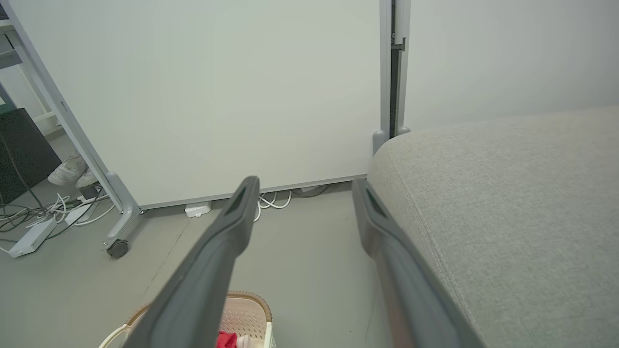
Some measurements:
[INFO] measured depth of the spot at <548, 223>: 8.9 in.
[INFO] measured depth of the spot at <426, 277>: 2.5 in.
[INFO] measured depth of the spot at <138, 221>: 37.9 in.
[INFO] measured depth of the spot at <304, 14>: 23.2 in.
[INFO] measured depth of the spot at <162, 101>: 27.6 in.
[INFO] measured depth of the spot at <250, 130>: 29.7 in.
